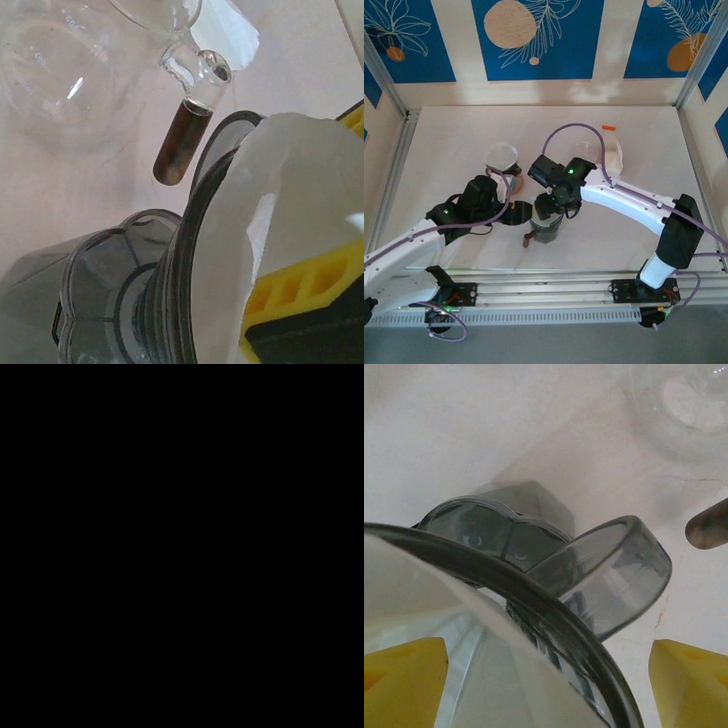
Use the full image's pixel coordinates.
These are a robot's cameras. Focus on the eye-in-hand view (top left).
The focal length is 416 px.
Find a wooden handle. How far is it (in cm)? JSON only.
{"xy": [175, 150], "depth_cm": 26.3}
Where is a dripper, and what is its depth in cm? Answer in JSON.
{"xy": [108, 317], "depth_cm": 16.2}
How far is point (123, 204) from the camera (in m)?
0.304
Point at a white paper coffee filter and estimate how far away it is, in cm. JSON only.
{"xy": [297, 191], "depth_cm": 11.7}
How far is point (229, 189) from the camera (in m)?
0.101
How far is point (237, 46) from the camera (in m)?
0.403
